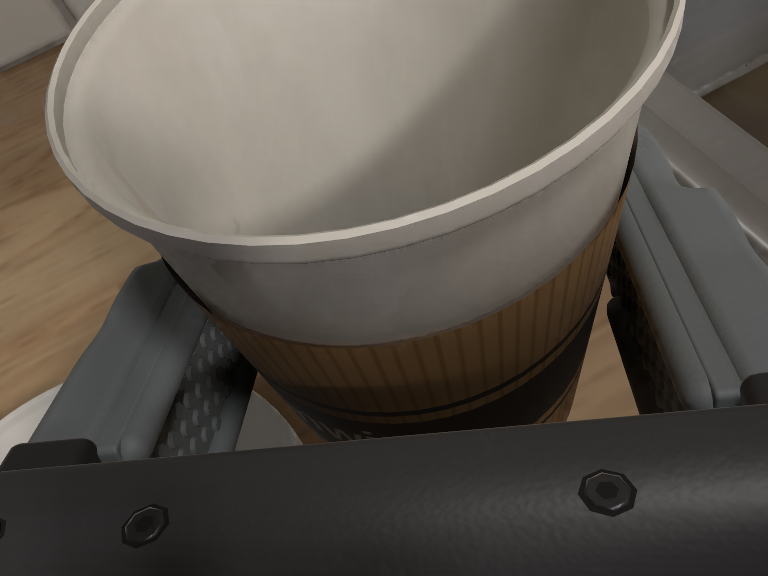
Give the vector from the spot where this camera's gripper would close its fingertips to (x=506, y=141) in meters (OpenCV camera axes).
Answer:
(0.017, -0.014, -0.010)

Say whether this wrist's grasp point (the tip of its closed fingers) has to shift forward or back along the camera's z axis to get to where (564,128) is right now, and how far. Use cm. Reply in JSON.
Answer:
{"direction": "back", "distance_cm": 2.7}

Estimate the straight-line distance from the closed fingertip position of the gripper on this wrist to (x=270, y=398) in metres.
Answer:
0.12

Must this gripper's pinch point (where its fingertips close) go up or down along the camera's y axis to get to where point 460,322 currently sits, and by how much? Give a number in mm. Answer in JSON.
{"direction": "down", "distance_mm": 21}

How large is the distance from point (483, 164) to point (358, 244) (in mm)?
96

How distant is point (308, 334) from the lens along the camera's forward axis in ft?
0.27

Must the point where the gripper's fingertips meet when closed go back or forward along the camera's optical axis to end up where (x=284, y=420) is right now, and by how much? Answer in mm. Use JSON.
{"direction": "forward", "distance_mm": 67}

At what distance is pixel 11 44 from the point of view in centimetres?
39.6

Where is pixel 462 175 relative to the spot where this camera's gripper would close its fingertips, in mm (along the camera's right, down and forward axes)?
(10, -9, 4)

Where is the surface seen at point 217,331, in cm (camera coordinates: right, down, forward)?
(-3.1, 0.8, 12.6)

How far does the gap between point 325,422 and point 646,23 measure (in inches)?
2.86

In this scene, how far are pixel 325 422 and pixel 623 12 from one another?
75 mm

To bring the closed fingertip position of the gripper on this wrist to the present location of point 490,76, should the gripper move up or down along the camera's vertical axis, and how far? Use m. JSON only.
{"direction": "up", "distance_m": 0.025}

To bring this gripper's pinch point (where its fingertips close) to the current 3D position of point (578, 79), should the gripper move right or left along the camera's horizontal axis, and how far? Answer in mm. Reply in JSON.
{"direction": "right", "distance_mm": 25}

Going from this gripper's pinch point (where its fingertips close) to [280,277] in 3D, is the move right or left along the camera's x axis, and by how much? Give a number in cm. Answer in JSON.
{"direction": "left", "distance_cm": 1.9}

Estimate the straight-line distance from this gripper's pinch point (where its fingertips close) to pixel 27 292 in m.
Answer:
0.22

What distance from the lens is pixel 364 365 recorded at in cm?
8.5

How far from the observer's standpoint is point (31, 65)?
0.40 metres

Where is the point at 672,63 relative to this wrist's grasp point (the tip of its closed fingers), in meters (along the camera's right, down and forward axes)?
(0.193, -0.140, 0.326)

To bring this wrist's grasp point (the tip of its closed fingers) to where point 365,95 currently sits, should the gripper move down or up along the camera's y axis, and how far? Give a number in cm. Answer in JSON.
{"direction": "up", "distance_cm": 2.4}
